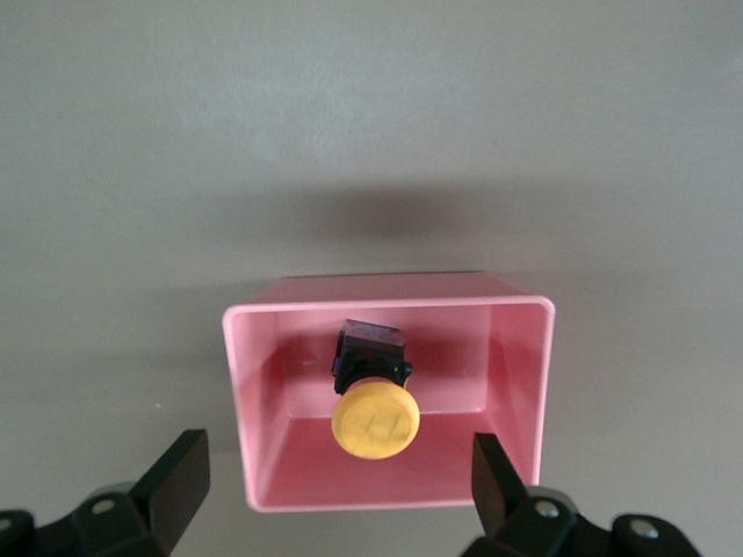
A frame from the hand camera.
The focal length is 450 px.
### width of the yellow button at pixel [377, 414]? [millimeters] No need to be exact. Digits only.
38

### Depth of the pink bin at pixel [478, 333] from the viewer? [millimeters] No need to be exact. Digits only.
272

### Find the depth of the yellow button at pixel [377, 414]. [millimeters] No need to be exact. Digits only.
194

